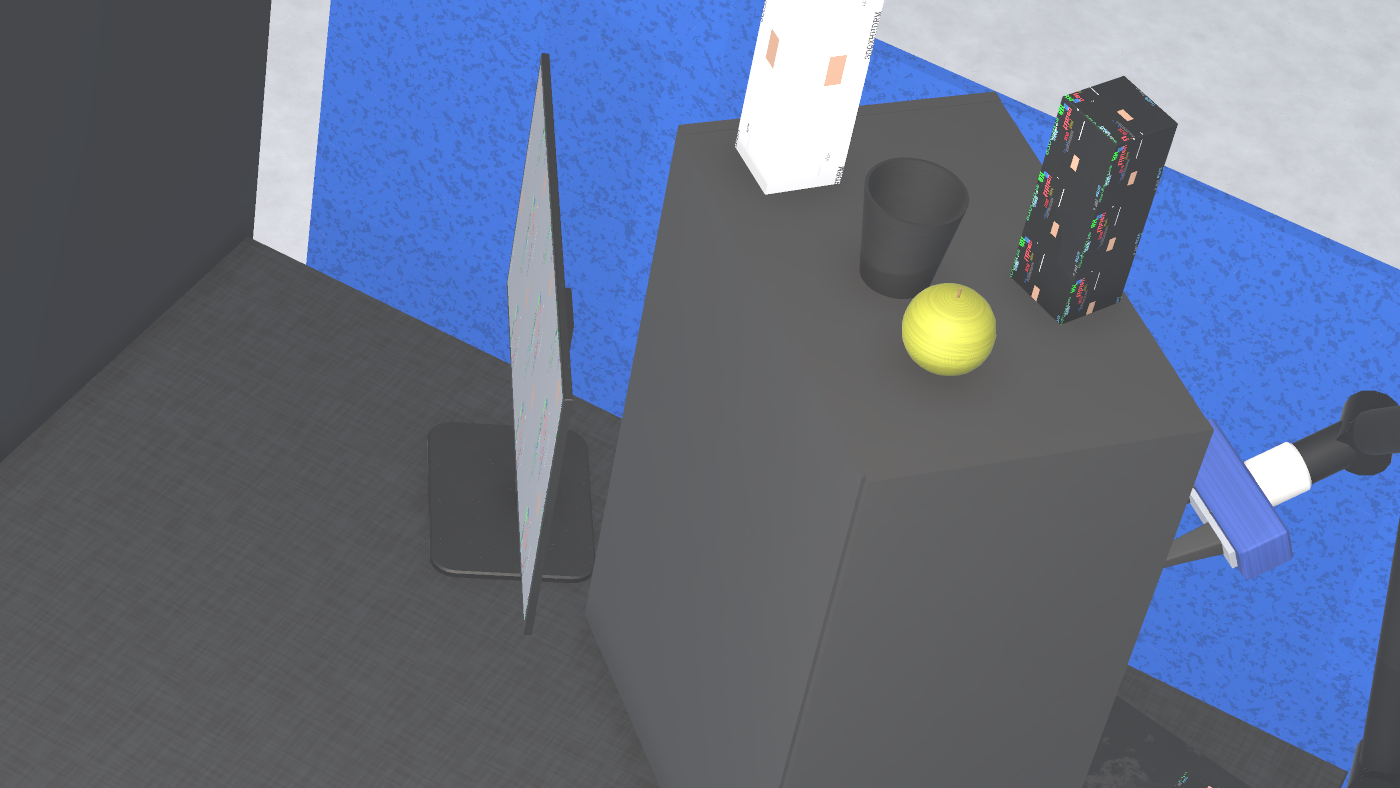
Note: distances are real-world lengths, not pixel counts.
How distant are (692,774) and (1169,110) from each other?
2697 mm

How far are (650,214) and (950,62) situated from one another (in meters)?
2.018

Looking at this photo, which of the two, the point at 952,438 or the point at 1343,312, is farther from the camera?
the point at 1343,312

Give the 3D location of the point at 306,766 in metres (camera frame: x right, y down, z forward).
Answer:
(-0.373, 0.353, 2.999)

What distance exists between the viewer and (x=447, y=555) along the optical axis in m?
3.213

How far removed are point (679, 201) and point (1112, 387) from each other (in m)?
0.432

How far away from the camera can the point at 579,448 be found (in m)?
3.356

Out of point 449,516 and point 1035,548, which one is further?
point 449,516

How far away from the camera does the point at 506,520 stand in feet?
10.702

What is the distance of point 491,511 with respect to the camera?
326.8 cm

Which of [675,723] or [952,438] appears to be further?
[675,723]

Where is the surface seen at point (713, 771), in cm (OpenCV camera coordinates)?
(1.2, 34.6, 289.8)

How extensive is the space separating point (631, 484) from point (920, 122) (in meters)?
0.456

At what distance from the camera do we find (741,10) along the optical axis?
127.72 inches

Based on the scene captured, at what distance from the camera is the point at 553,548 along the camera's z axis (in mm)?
3243

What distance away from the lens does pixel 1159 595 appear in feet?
11.235

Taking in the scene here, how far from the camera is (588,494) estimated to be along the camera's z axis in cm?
330.8
